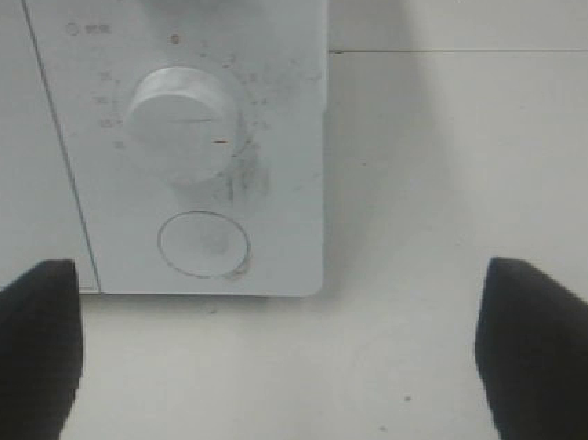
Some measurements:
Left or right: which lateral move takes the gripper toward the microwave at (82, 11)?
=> left
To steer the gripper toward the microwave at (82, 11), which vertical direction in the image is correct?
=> up
